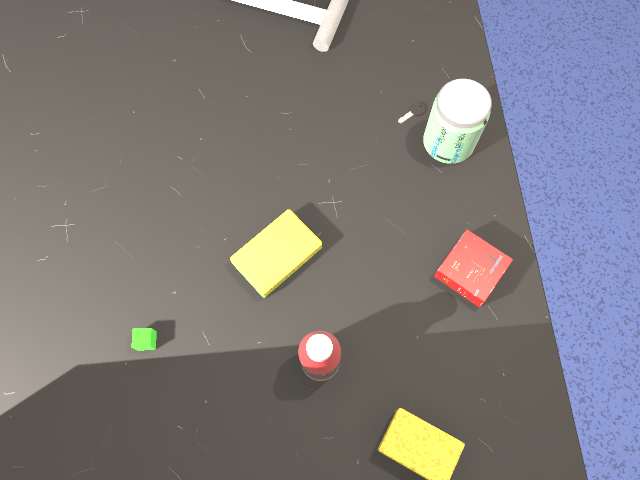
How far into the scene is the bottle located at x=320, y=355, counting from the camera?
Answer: 64.6 centimetres
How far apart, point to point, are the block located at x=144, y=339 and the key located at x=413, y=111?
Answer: 51.4 centimetres
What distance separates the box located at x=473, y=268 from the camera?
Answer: 76.4 centimetres
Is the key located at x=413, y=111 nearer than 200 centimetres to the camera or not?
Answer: Yep
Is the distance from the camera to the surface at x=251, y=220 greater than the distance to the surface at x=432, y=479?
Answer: Yep
